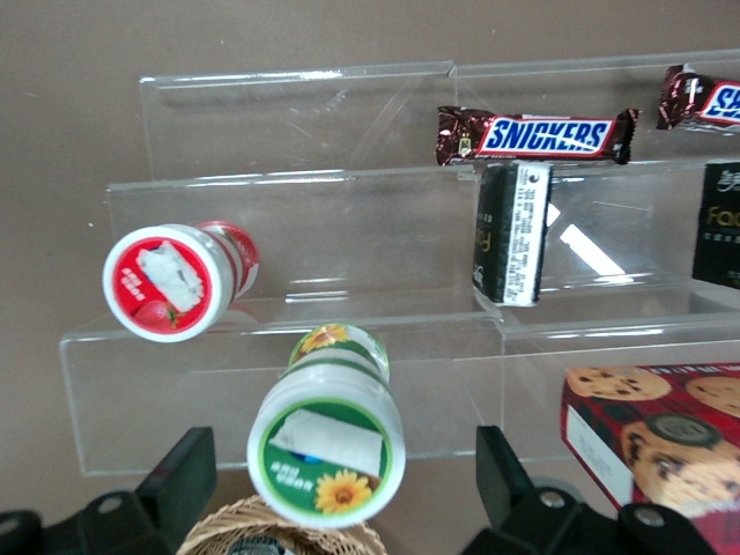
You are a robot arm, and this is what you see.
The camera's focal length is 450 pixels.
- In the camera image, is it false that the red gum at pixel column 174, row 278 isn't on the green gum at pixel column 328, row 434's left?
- yes
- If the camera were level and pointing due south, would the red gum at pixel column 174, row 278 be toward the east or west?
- east
